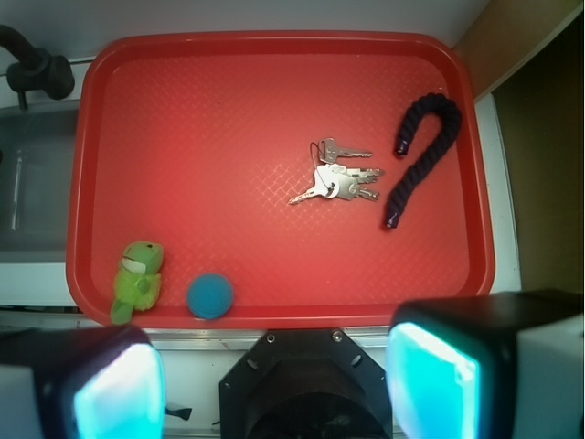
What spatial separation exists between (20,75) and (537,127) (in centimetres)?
53.9

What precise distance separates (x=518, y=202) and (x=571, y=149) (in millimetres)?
82

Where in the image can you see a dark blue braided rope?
(430, 157)

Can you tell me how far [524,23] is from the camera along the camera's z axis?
229 mm

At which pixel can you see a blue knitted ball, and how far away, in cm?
(209, 296), 27.1 cm

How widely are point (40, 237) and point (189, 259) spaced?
0.570 feet

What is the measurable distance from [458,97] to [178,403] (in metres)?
0.432

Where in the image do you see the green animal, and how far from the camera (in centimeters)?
(138, 280), 26.4 centimeters

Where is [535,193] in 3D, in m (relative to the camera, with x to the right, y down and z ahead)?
(0.264, -0.031, 0.289)

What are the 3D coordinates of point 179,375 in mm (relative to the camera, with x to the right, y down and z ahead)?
(-95, 147, 286)

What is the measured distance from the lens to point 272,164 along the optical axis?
1.036 ft

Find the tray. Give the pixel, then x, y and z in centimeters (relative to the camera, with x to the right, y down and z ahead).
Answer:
(200, 136), at (-8.3, -9.3, 32.1)

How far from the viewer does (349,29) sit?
32.3 cm

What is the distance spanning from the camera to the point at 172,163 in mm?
318

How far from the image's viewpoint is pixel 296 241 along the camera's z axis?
1.003 ft

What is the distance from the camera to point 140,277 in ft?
0.868

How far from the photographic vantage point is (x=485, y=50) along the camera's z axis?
28.3 centimetres

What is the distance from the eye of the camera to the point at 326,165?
0.313 meters
